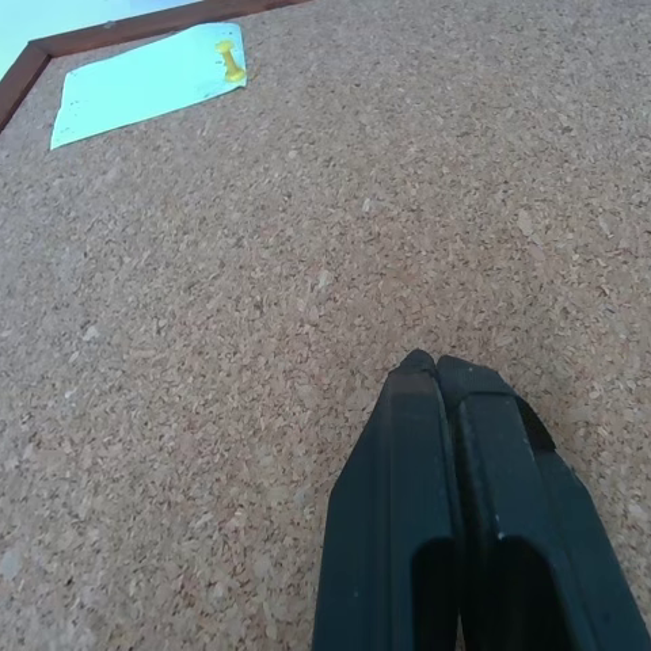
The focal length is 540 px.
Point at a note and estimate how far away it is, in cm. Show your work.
Position in the image: (148, 84)
Opposite edges: (59, 110), (243, 49)
Apparent size = √((243 - 59)² + (110 - 49)²) = 194 px
Actual size ≈ 7.7 cm
Distance = focal length × actual size / apparent size = 540 × 7.7 / 194 = 21.4 cm
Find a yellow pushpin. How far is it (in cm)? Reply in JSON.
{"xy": [231, 61], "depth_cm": 20.0}
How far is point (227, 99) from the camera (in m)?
0.185
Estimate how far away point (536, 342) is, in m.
0.107
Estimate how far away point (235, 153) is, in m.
0.165
